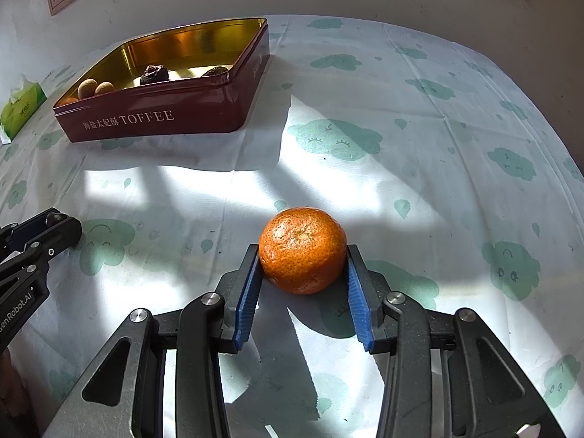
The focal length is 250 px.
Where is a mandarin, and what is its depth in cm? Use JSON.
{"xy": [302, 250], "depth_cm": 9.9}
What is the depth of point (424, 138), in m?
0.192
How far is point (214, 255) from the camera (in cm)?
12.9
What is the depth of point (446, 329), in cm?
6.2
